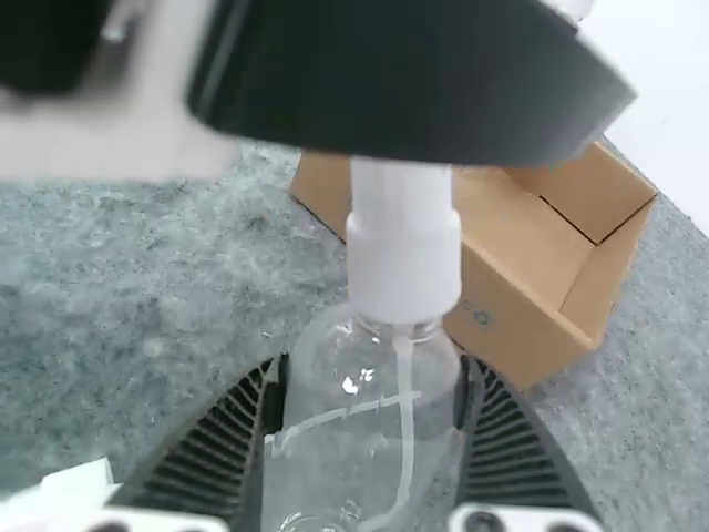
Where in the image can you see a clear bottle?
(371, 433)

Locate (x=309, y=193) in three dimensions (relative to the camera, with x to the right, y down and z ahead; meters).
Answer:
(-0.019, -0.035, 0.244)

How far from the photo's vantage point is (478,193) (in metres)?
0.310

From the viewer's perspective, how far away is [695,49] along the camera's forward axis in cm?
35.8

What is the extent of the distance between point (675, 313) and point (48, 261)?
1.118ft

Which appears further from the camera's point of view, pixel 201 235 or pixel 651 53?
pixel 651 53

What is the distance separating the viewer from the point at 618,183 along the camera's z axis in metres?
0.300

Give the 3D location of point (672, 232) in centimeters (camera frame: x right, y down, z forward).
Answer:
(23.9, -2.4, 37.3)

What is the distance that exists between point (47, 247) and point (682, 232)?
0.413m

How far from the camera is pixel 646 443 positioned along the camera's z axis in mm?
246

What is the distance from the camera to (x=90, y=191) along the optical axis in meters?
0.218

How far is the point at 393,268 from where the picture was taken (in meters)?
0.098

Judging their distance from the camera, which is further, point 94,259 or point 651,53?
point 651,53

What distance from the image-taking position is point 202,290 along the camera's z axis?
0.211 metres

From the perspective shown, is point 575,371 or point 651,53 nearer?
point 575,371

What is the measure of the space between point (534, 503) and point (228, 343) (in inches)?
5.70

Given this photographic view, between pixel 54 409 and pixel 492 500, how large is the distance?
150 millimetres

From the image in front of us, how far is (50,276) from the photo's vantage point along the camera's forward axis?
0.193m
